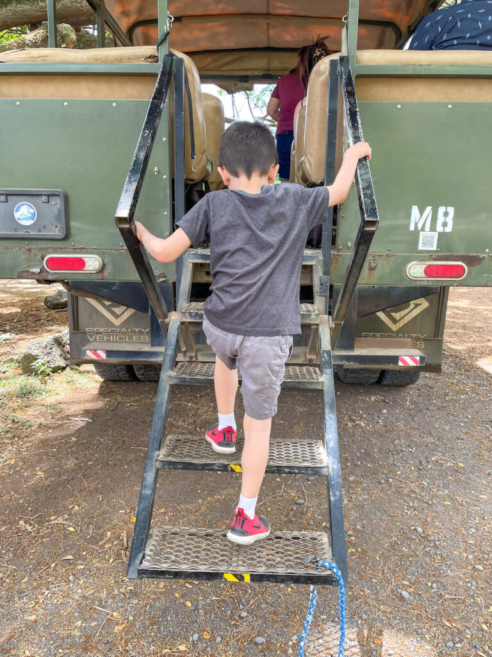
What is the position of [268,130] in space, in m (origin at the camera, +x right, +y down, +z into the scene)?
(0.08, -0.68, 1.85)

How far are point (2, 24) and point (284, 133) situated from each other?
563 cm

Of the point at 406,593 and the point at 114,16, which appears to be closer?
the point at 406,593

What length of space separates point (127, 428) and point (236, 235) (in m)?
2.30

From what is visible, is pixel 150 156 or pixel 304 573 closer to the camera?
pixel 304 573

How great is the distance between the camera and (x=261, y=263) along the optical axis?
1786mm

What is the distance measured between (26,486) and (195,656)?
4.93 ft

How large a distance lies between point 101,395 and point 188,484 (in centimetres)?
162

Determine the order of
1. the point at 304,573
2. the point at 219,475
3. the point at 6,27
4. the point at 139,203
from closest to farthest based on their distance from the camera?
the point at 304,573, the point at 139,203, the point at 219,475, the point at 6,27

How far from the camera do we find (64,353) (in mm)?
5070

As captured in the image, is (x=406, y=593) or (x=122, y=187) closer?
(x=406, y=593)

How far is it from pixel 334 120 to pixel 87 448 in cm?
242

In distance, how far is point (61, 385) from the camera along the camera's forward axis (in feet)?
14.9

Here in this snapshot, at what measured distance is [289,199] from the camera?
1.80 metres

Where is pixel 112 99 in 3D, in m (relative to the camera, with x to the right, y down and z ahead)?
(-0.62, -1.07, 2.50)

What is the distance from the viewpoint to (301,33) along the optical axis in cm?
452

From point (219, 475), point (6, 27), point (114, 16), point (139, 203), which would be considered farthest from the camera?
point (6, 27)

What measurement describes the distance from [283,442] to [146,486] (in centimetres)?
59

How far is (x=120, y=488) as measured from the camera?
9.62ft

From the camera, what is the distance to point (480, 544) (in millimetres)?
2498

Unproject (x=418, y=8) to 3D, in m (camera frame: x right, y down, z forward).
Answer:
(1.32, -2.43, 4.09)

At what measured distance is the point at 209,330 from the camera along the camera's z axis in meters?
1.93

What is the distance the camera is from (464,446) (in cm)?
353
